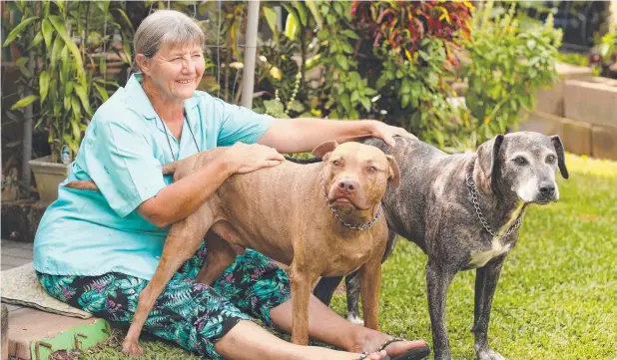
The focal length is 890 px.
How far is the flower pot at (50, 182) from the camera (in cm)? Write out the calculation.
Opposite edges: (48, 155), (48, 204)
Real size: about 32.2 cm
Apparent size = 204 - 155 = 49 px
Distance from the camera = focal length * real size / apparent size = 890 * 32.2 / 49 = 584.9 cm
